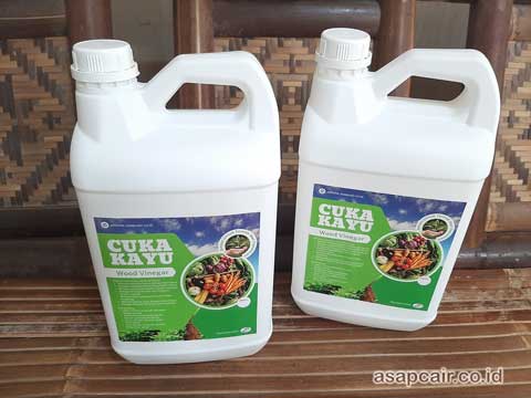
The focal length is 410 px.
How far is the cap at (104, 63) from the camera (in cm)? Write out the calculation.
Endpoints: (70, 66), (138, 66)
Real span ≈ 5.6 cm
Span in the image = 138 − 70 = 68 px
Depth = focal length × real span / span in the image = 410 × 5.6 / 68 = 33.8 cm
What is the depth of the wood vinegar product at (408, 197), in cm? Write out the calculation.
Endpoints: (414, 49), (366, 326)
Real span ≈ 31.1 cm
Span in the image = √((414 − 366)² + (326 − 49)²) = 281 px
Depth = focal length × real span / span in the image = 410 × 31.1 / 281 = 45.4 cm
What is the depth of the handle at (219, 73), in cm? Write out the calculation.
Endpoints: (142, 89), (276, 102)
Real span ≈ 11.8 cm
Span in the image = √((276 − 142)² + (102 − 89)²) = 135 px
Depth = focal length × real span / span in the image = 410 × 11.8 / 135 = 35.8 cm
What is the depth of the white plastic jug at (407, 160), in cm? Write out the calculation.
Endpoints: (413, 48), (366, 326)
Real span ≈ 31.1 cm
Span in the image = √((413 − 366)² + (326 − 48)²) = 282 px
Depth = focal length × real span / span in the image = 410 × 31.1 / 282 = 45.2 cm
